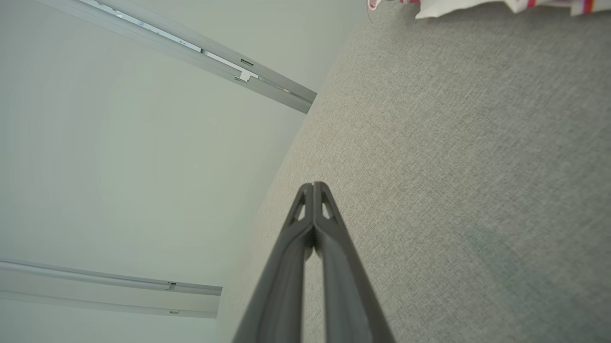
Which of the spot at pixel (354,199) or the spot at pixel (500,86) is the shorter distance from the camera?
spot at pixel (500,86)
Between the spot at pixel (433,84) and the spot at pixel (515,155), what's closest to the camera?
spot at pixel (515,155)
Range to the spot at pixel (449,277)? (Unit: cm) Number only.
13.8
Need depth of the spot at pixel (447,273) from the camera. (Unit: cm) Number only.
13.9
